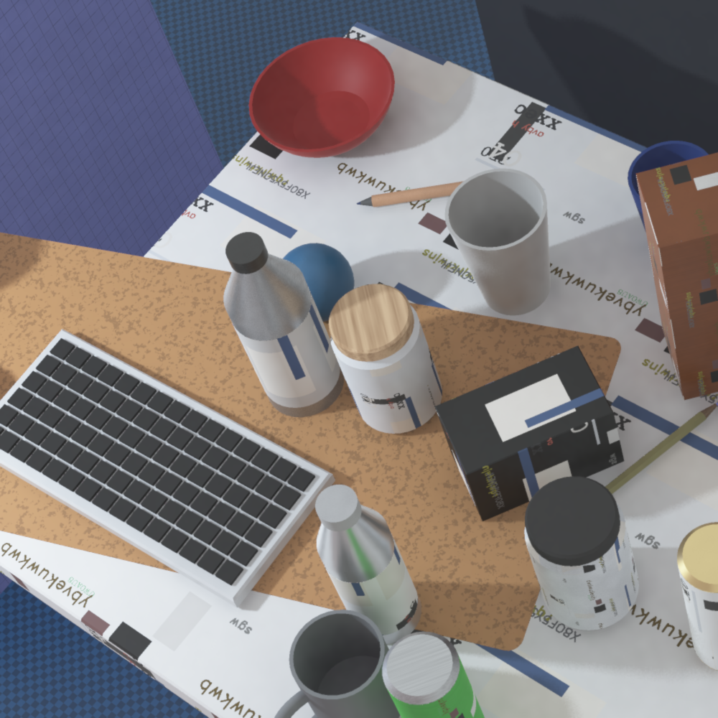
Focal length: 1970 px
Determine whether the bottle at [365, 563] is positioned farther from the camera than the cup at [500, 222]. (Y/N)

N.

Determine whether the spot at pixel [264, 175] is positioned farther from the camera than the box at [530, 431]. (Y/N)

Y.

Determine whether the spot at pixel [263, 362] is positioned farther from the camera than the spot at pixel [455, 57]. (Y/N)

N.

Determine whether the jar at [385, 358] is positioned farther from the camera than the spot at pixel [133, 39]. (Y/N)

N.

